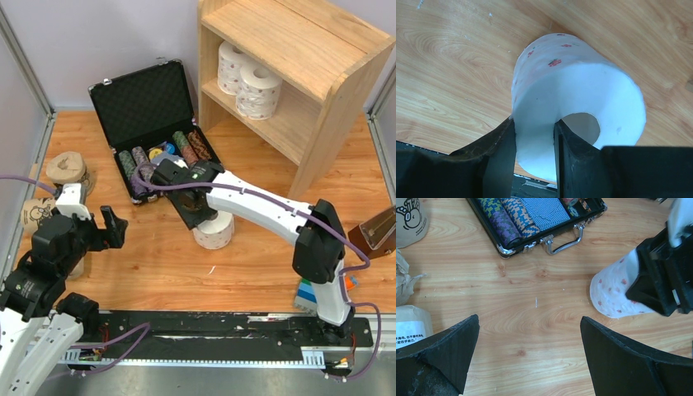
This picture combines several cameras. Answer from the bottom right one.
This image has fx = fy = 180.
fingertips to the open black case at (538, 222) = 30 centimetres
